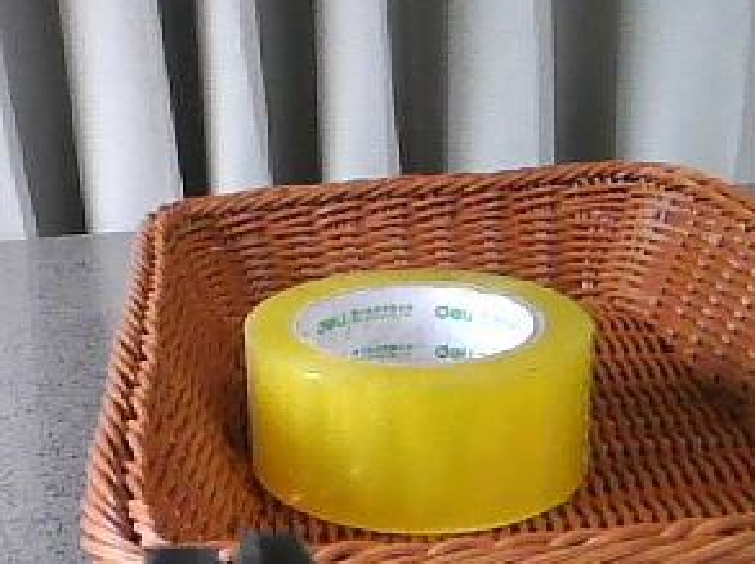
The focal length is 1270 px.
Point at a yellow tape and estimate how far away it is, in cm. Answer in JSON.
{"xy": [416, 395], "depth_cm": 35.3}
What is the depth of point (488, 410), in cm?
35.4
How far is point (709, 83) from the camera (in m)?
0.75
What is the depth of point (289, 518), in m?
0.41
